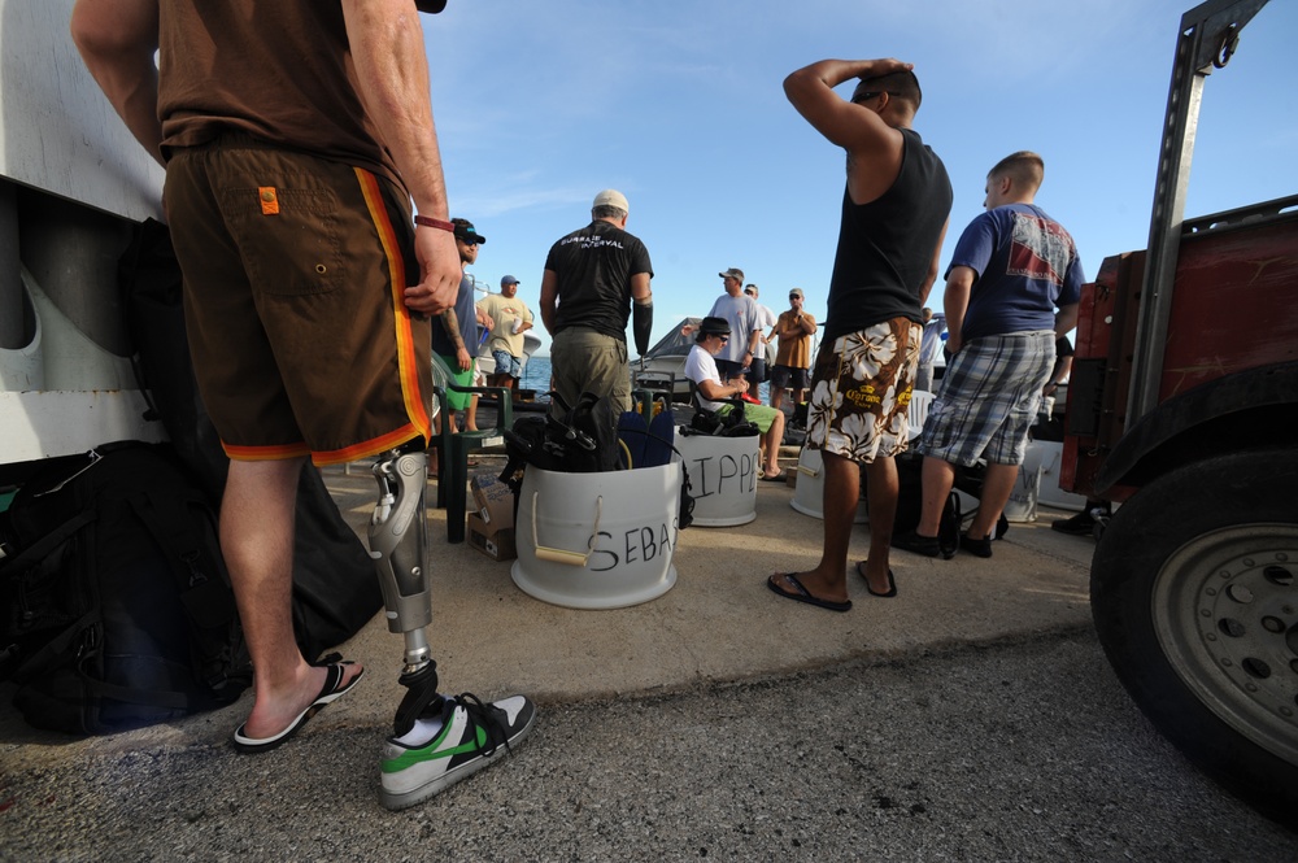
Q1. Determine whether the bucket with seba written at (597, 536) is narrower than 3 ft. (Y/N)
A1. Y.

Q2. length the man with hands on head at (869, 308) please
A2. 4.9 ft.

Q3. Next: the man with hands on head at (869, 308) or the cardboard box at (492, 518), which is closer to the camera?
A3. The man with hands on head.

